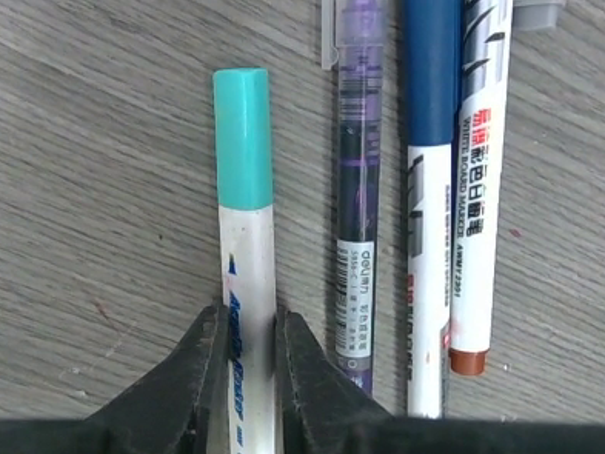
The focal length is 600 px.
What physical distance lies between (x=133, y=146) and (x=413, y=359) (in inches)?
3.41

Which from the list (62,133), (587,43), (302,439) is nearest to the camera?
(302,439)

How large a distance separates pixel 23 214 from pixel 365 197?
0.08 m

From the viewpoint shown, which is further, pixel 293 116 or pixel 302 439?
pixel 293 116

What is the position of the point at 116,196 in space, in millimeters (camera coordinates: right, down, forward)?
(-43, -7, 137)

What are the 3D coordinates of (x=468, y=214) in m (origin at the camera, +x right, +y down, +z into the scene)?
(0.040, -0.003, 0.148)

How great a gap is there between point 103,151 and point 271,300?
5.2 cm

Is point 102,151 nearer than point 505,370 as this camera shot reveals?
Yes

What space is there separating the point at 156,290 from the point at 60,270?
0.075 feet

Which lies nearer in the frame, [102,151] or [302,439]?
[302,439]

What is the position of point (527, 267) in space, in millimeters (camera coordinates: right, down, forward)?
(60, 11, 165)

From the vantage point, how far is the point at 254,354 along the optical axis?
0.465ft

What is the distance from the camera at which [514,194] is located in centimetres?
16.0

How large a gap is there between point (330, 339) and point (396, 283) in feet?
0.07

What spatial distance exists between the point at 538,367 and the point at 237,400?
0.09 meters

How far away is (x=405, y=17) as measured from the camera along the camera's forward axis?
0.14m

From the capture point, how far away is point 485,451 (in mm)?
34

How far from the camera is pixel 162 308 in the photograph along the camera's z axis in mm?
145

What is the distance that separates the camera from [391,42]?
14.3cm

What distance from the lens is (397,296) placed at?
158 mm

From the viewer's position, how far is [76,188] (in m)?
0.14

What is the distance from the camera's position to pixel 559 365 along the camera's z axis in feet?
0.57

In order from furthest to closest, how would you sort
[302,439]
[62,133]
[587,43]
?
1. [587,43]
2. [62,133]
3. [302,439]
